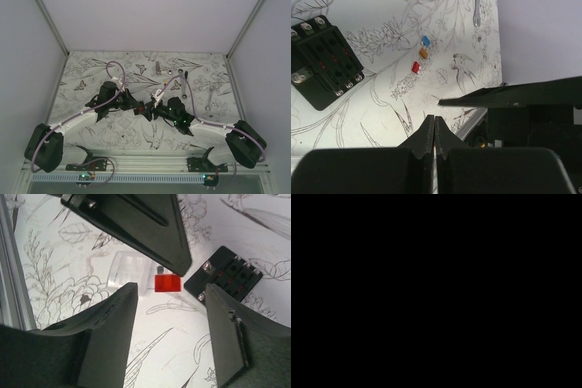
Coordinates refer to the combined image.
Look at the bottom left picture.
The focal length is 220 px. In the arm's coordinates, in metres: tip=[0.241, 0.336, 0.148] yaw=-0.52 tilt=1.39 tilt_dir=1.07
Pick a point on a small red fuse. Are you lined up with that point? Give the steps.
Small red fuse: pixel (166, 283)
Spot straight below the gripper: (167, 291)
Error right in the picture ≈ -0.001 m
Error up in the picture ≈ 0.005 m
Picture right, in the arm's axes = (cos(yaw), sin(yaw)) = (cos(-0.52), sin(-0.52)) = (0.868, -0.497)
Picture up, in the arm's axes = (-sin(yaw), cos(yaw)) = (0.497, 0.868)
Move = error right × picture right + error up × picture up = -0.001 × (0.868, -0.497) + 0.005 × (0.497, 0.868) = (0.002, 0.005) m
Goal = tip + move = (0.241, 0.336) + (0.002, 0.005) = (0.243, 0.341) m
Distance to move = √(0.002² + 0.005²) = 0.005 m
Lined up (within 0.02 m)? 0.005 < 0.02, so yes
